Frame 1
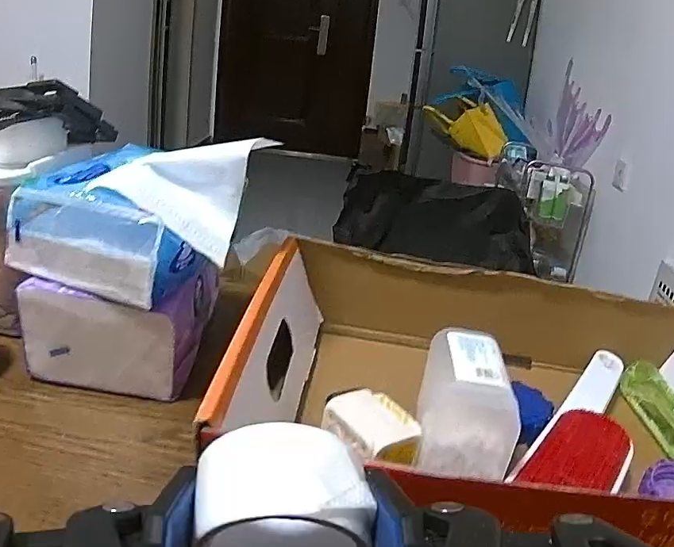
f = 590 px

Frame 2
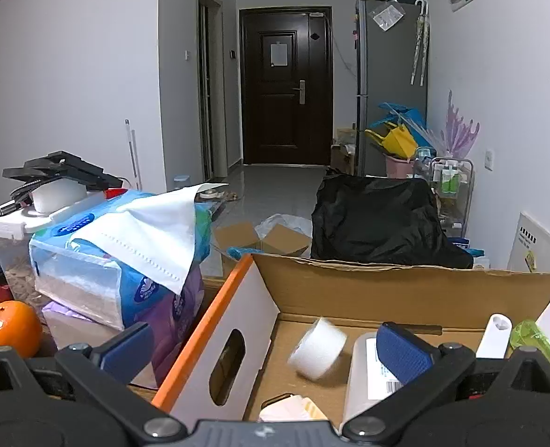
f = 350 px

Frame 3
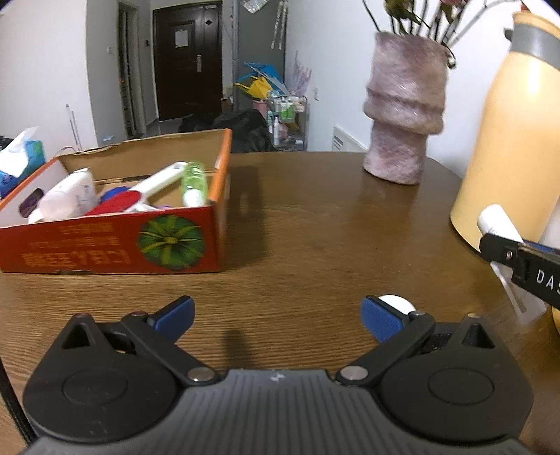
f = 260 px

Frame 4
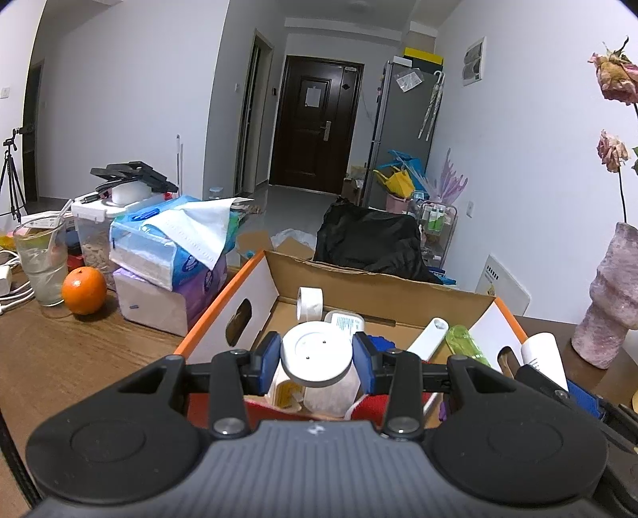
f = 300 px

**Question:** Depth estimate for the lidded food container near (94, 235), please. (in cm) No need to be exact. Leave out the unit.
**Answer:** 32

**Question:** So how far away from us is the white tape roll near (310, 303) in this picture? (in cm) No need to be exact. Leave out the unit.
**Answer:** 35

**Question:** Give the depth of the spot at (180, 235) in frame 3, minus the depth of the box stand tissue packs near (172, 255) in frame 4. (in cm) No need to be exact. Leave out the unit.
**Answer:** -7

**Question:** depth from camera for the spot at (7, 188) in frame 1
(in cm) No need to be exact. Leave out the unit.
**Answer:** 33

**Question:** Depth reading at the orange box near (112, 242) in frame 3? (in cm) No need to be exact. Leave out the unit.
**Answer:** 19

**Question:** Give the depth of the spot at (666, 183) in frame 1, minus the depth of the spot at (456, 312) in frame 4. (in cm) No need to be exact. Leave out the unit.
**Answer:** 105

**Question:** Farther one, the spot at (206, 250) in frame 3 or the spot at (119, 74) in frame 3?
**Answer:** spot at (119, 74) in frame 3

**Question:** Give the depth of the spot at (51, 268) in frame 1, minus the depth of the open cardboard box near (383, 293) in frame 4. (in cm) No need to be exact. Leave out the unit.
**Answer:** -7

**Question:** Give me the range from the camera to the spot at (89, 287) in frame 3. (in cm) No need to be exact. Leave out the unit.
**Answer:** 21

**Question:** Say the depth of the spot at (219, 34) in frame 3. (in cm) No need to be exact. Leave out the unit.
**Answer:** 338

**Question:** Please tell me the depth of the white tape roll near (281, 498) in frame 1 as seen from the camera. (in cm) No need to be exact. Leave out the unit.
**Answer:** 11

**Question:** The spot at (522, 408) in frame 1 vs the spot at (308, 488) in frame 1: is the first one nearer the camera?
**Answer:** No

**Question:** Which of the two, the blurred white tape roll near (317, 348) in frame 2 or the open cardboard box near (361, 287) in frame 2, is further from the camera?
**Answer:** open cardboard box

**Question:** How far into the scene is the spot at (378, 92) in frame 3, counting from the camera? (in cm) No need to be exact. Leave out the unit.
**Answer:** 33

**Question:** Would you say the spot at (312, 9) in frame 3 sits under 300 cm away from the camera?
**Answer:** Yes

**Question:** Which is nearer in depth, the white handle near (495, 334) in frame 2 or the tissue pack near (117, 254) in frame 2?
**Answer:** tissue pack

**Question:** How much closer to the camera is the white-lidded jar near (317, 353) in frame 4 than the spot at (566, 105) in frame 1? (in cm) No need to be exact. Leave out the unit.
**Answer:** 210

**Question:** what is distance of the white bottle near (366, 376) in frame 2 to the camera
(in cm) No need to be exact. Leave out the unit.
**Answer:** 18

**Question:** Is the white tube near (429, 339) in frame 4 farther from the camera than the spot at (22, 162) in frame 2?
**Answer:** No

